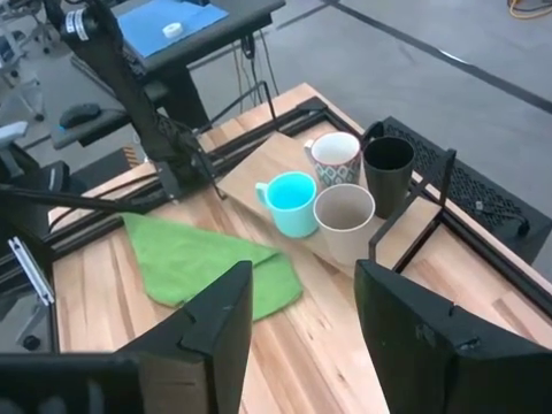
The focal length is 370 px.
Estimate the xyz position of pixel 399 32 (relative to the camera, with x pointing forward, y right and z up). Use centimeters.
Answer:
(272.3, 89.8, 126.8)

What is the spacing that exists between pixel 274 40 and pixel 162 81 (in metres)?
2.222

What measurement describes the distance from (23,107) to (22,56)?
0.476m

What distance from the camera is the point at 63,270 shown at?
808mm

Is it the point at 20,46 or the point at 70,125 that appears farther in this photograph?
the point at 20,46

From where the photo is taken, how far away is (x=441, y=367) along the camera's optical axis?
62mm

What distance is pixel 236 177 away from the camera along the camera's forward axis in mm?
810

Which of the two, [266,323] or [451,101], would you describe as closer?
[266,323]

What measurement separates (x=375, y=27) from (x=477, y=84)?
102.7cm

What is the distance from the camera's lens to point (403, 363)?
0.076 meters

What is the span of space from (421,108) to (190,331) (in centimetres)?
231.9

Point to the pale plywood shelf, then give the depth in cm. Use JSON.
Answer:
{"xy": [267, 162], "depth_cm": 81.7}

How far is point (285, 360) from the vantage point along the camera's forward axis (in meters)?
0.584

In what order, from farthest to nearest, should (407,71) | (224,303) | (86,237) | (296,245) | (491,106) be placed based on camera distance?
(407,71) → (491,106) → (86,237) → (296,245) → (224,303)

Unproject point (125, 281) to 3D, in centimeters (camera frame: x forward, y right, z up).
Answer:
(75.3, -30.7, -15.2)

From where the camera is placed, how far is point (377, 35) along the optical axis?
9.064 ft

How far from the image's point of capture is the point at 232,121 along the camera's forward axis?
1.015 m

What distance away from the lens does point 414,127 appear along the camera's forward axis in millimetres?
2060
